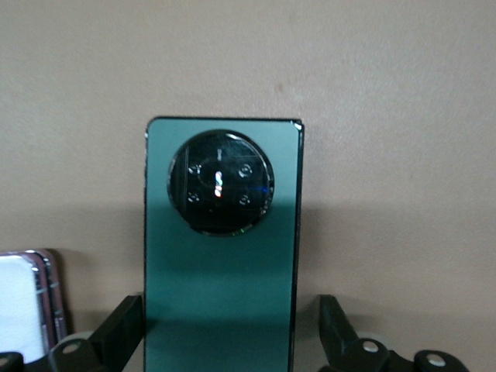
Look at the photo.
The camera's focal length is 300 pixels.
To stack the small pale white phone at column 20, row 299 on top of the green phone at column 221, row 256, which way across the picture must the small pale white phone at column 20, row 299 be moved, right or left?
Answer: right
If the small pale white phone at column 20, row 299 were moved slightly leftward in the frame, would it get farther from the green phone at column 221, row 256 in the image?
Answer: yes
